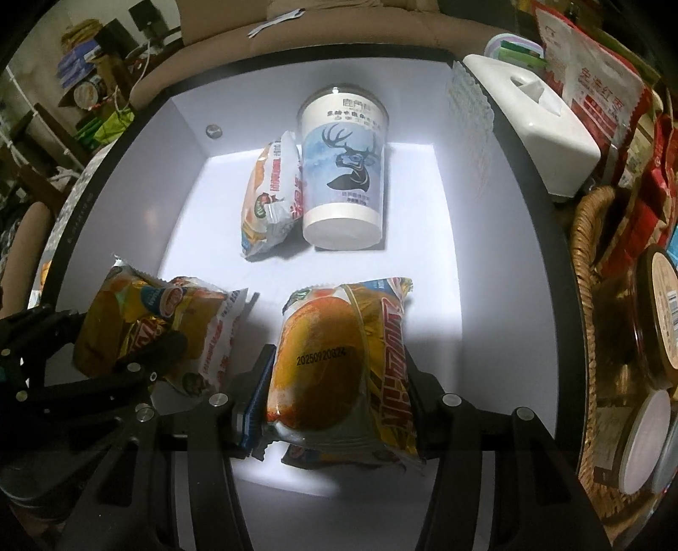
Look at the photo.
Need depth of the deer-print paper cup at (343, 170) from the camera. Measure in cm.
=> Approx. 15.9 cm.
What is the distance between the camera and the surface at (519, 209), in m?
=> Approx. 0.093 m.
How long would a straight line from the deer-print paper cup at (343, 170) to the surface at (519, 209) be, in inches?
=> Approx. 4.3 in.
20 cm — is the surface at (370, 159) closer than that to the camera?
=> Yes.
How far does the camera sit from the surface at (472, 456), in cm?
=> Approx. 4.7 cm.
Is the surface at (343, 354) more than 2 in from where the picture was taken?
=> Yes.
